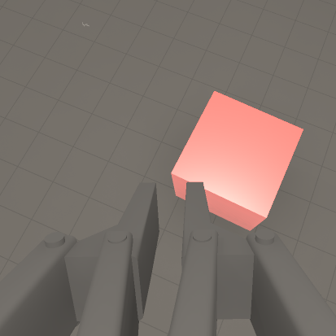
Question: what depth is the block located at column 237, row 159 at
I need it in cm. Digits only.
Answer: 16.8

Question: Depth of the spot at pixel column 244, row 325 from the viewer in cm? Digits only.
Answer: 19.1

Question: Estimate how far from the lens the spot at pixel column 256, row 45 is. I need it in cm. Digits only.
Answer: 24.3

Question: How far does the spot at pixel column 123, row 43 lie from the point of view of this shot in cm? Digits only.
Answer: 25.0

